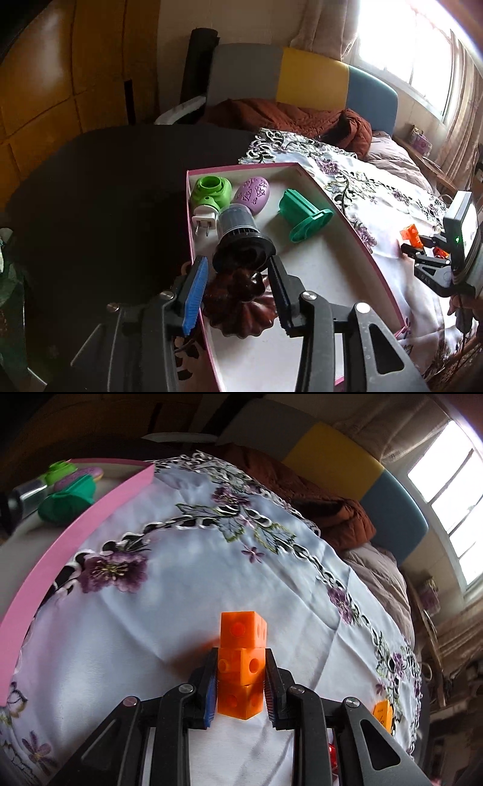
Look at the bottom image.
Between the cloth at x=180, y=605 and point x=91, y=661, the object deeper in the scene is the cloth at x=180, y=605.
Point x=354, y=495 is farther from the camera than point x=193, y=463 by 321 mm.
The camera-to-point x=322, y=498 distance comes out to 503 mm.
